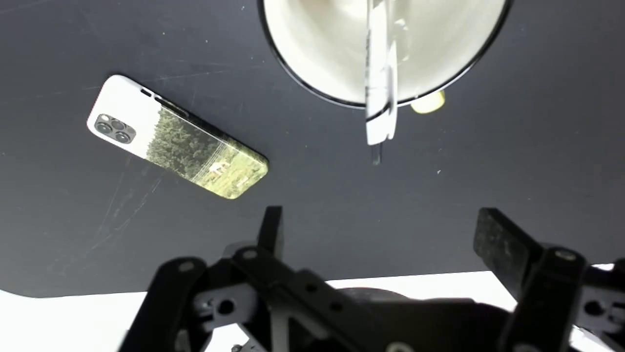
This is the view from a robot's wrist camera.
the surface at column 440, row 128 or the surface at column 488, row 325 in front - the surface at column 488, row 325
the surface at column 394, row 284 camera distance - 538 mm
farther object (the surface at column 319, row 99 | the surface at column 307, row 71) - the surface at column 319, row 99
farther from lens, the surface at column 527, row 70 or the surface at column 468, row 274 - the surface at column 468, row 274
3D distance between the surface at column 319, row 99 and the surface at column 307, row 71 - 120 mm
